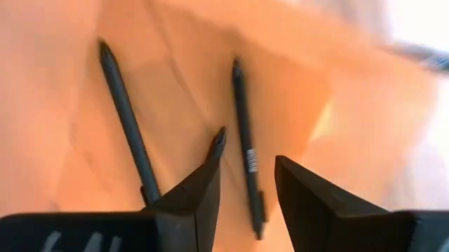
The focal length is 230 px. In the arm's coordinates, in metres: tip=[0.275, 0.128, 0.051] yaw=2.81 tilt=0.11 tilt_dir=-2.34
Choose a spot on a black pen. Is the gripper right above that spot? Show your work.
Black pen: at (248, 150)
Where the gripper would land: (238, 129)
Gap right in the image ≈ 0.008 m
Gap up in the image ≈ -0.017 m
Image right, in the arm's axes = (cos(yaw), sin(yaw)) = (cos(2.81), sin(2.81)) = (-0.946, 0.326)
Image up, in the arm's axes = (-sin(yaw), cos(yaw)) = (-0.326, -0.946)
Move = gap right × image right + gap up × image up = 0.008 × (-0.946, 0.326) + (-0.017) × (-0.326, -0.946) = (-0.002, 0.019) m
Goal = tip + move = (0.275, 0.128) + (-0.002, 0.019) = (0.273, 0.147) m
Distance to move = √((-0.002)² + 0.019²) = 0.019 m
Lined up (within 0.02 m)? 0.019 < 0.02, so yes
